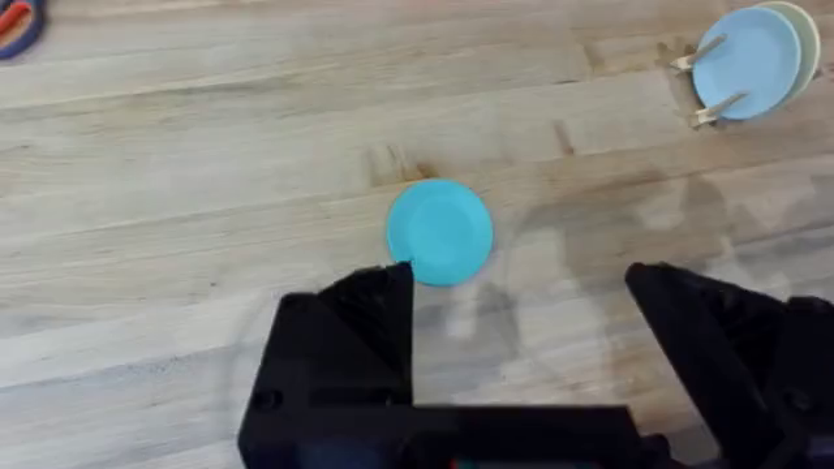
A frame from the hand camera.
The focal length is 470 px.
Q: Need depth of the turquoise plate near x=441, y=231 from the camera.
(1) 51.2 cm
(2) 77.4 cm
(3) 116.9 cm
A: 1
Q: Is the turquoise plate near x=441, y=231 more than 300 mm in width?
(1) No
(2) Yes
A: 1
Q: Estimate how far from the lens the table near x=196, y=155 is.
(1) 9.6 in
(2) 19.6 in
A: 2
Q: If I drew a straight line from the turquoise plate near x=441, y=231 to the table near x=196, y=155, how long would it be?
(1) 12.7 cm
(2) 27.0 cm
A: 2
